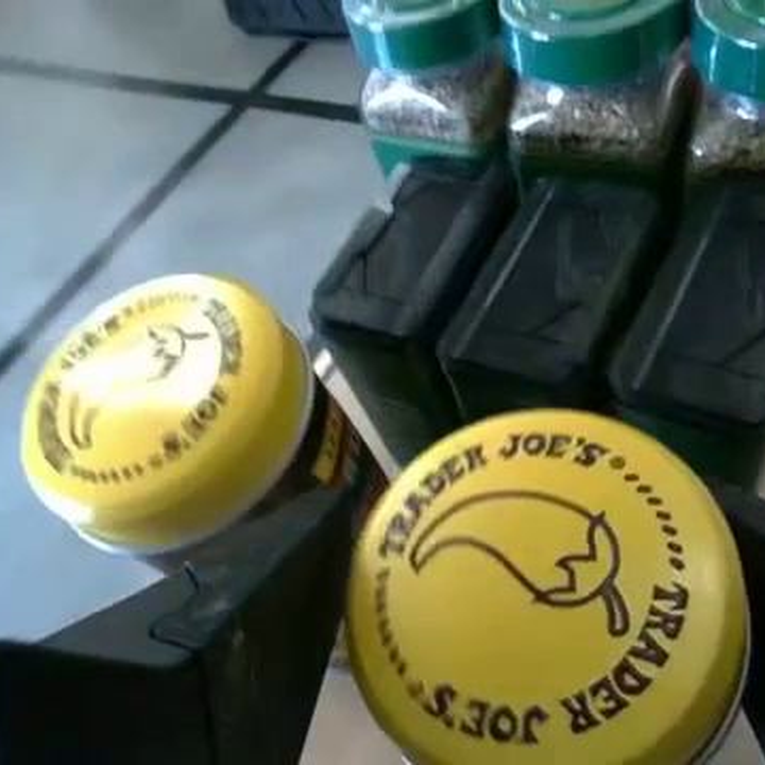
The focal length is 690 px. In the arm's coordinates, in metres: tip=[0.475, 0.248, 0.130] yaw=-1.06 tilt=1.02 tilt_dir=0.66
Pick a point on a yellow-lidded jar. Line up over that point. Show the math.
Yellow-lidded jar: at (549, 589)
Spot straight below the gripper: (520, 509)
Gap right in the picture ≈ 0.006 m
Gap up in the picture ≈ -0.023 m
Picture right, in the arm's axes = (cos(yaw), sin(yaw)) = (cos(-1.06), sin(-1.06)) = (0.489, -0.872)
Picture up, in the arm's axes = (-sin(yaw), cos(yaw)) = (0.872, 0.489)
Move = gap right * picture right + gap up * picture up = 0.006 * (0.489, -0.872) + (-0.023) * (0.872, 0.489) = (-0.017, -0.016) m
Goal = tip + move = (0.475, 0.248) + (-0.017, -0.016) = (0.458, 0.232) m
Distance to move = sqrt((-0.017)^2 + (-0.016)^2) = 0.023 m
Lined up already (within 0.02 m)? 0.023 >= 0.02, so no
